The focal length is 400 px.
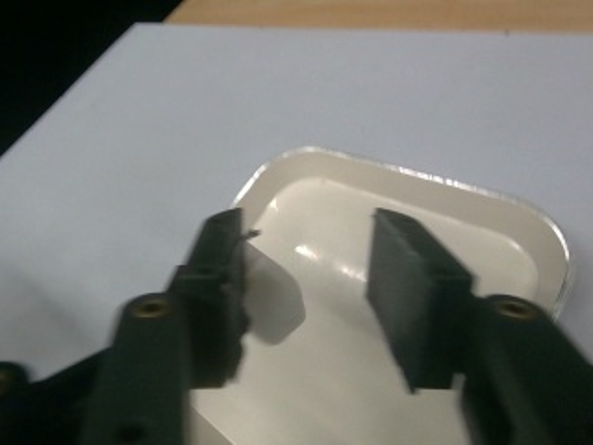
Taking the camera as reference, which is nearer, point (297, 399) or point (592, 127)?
point (297, 399)

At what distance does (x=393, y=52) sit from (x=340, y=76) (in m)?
0.038

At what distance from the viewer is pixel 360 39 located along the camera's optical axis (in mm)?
297

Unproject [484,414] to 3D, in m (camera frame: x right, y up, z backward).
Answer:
(0.029, -0.030, -0.064)

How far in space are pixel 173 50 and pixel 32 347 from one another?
11.63 inches

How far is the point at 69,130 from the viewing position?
14.74 inches

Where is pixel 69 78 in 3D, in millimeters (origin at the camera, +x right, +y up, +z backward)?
(-337, 213, -572)

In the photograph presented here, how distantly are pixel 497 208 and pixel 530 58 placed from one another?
0.380 feet

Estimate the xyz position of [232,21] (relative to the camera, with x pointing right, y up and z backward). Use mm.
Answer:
(-68, 213, -421)

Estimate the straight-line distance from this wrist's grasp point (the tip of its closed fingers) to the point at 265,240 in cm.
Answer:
10.8

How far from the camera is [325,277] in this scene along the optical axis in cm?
19.5

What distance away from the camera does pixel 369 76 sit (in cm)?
27.0

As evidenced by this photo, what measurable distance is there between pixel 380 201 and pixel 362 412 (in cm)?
10.0

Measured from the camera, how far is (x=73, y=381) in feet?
0.205

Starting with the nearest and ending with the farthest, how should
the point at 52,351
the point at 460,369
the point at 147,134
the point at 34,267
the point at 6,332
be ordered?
the point at 460,369
the point at 52,351
the point at 6,332
the point at 34,267
the point at 147,134

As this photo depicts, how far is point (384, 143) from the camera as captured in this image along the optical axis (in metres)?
0.233

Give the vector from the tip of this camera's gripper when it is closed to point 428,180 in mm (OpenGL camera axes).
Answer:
(59, 25, -74)

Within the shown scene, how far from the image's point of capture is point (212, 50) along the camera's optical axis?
1.193 ft

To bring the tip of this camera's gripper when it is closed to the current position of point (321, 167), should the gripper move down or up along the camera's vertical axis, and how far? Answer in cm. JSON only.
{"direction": "up", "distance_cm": 3.7}

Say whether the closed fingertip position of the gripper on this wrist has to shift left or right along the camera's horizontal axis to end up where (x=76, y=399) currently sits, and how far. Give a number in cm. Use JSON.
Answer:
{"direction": "left", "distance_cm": 3.6}

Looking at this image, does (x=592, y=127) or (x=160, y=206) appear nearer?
(x=592, y=127)

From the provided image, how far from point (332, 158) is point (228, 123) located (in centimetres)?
11.0

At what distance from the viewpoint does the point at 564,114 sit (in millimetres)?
206

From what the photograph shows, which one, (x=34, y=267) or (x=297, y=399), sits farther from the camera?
(x=34, y=267)

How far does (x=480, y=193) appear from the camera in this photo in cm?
17.5

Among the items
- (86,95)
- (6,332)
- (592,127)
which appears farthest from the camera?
(86,95)

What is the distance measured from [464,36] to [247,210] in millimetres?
178
